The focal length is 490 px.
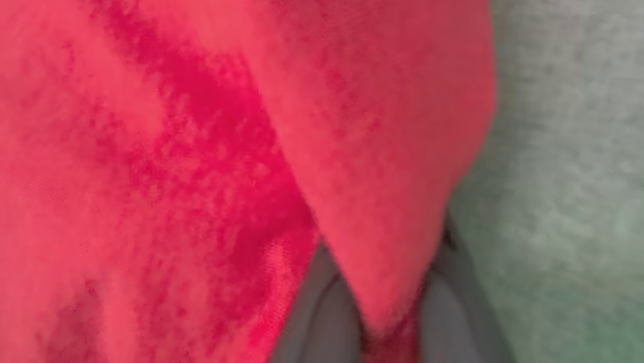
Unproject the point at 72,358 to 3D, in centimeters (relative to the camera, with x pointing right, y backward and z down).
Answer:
(-6.3, -13.5, 4.5)

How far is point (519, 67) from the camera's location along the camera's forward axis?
0.09 m

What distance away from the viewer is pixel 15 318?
142 mm

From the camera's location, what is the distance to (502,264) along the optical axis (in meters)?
0.09

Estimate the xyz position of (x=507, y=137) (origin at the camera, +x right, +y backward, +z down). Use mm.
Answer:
(35, -88, -8)

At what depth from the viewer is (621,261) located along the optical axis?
0.08 m

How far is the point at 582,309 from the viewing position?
8.3 centimetres

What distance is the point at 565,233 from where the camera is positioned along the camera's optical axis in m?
0.08

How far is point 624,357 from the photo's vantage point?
0.08 meters

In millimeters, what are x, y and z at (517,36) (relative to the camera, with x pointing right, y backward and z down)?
(36, -86, -27)

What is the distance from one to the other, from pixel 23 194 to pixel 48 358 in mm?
44

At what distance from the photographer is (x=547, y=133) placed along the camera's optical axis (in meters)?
0.08

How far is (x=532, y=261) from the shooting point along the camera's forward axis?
8.7cm
